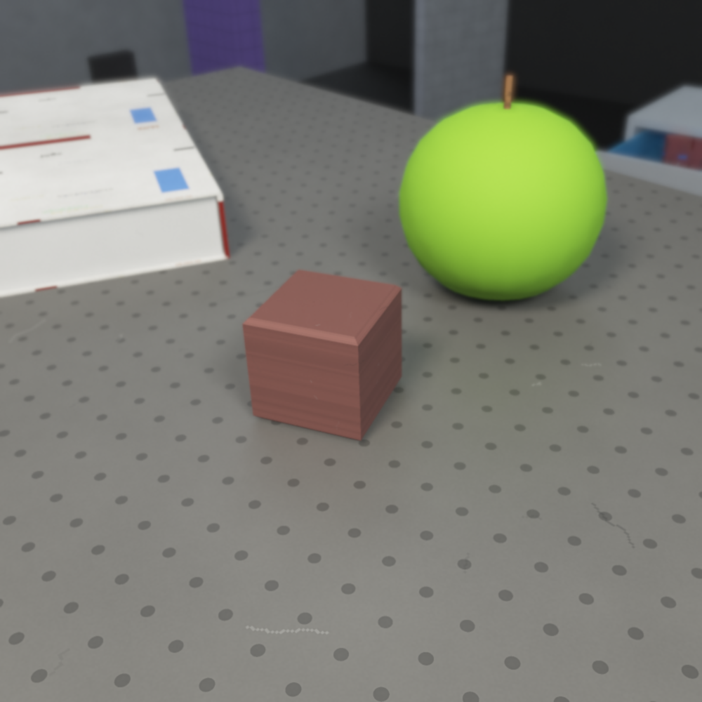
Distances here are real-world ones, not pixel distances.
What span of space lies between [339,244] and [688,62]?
3414 millimetres

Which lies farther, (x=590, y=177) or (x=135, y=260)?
(x=135, y=260)

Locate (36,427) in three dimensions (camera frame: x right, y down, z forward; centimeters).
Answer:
(-8.9, 2.2, 23.0)

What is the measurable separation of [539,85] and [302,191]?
364.4cm

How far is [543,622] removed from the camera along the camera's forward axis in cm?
16.7

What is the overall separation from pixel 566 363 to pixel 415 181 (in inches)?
2.95

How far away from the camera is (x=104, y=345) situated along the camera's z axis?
0.267m

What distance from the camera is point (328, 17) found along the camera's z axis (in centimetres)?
401.6

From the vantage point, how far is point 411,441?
0.219 metres

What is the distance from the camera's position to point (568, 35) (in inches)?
139.16

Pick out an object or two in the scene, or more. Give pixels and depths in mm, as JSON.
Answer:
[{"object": "block", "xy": [325, 352], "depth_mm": 207}]

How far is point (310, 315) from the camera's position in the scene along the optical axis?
213 millimetres

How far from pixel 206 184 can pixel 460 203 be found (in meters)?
0.112

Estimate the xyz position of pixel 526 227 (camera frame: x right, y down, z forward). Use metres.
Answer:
(0.053, -0.037, 0.245)

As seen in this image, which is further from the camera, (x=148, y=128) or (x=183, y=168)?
(x=148, y=128)

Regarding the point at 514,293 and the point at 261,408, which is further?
the point at 514,293

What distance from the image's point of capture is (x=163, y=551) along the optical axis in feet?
0.616

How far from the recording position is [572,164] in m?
0.248
